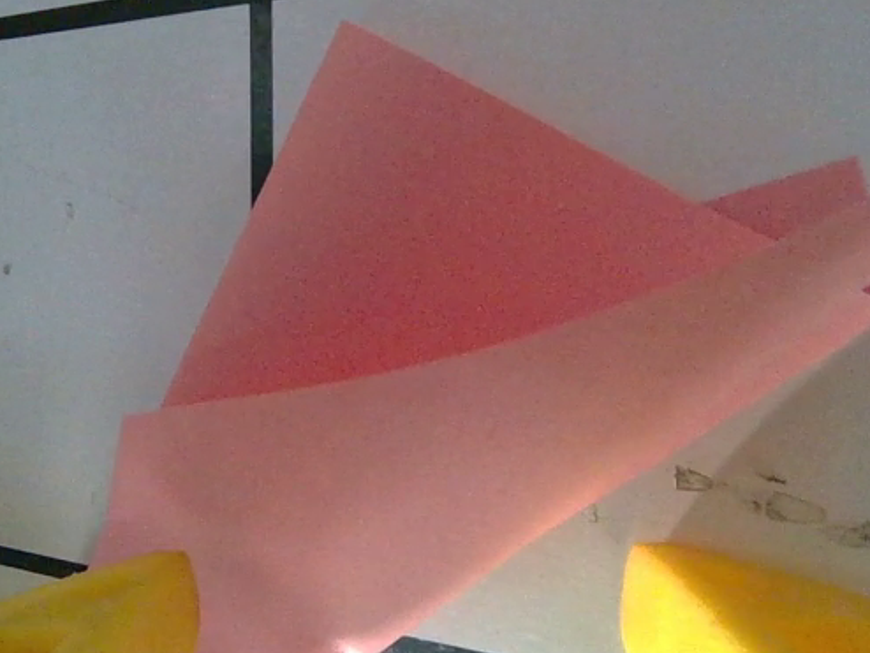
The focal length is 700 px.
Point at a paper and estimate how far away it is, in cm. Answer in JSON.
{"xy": [467, 324], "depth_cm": 9.7}
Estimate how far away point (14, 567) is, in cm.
13.6
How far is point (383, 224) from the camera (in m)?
0.100
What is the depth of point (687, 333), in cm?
8.6
